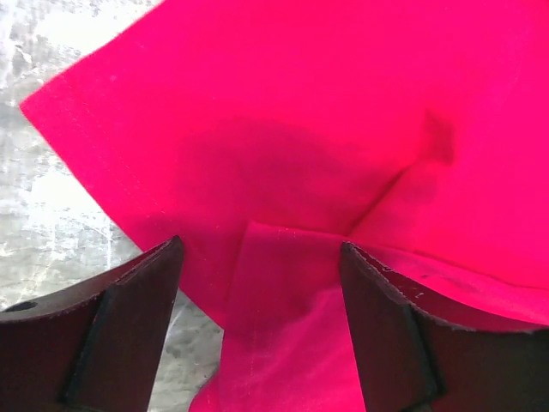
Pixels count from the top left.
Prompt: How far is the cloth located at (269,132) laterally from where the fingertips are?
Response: Close to 0.4 cm to the right.

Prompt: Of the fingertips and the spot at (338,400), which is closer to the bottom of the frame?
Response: The spot at (338,400) is nearer the bottom of the frame than the fingertips.

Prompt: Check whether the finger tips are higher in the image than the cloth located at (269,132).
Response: No.

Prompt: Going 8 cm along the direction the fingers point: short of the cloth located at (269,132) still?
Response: no

